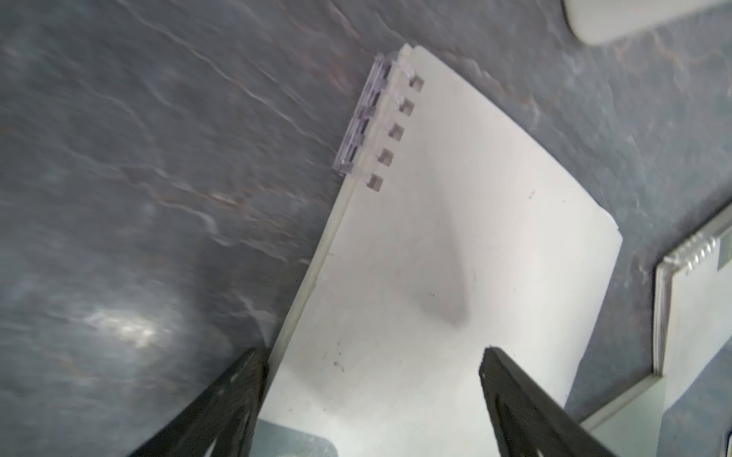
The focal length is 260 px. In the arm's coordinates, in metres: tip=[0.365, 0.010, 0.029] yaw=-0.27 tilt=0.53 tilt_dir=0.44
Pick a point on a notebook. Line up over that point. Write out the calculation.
Notebook: pixel (466, 254)
Where the gripper would land: (360, 351)
Offset right in the picture ≈ 0.053 m
Offset up in the picture ≈ 0.032 m
Picture right, in the arm's axes = (cos(yaw), sin(yaw)) = (cos(-0.27), sin(-0.27)) = (0.964, -0.267)
Picture up, in the arm's axes = (-sin(yaw), cos(yaw)) = (0.267, 0.964)
Move = offset right · picture right + offset up · picture up = 0.053 · (0.964, -0.267) + 0.032 · (0.267, 0.964) = (0.060, 0.017) m
Goal = tip + move = (0.365, 0.010) + (0.060, 0.017) = (0.425, 0.027) m
Distance to move = √(0.060² + 0.017²) = 0.062 m
Lined up before the move (within 0.02 m)? 0.062 ≥ 0.02, so no
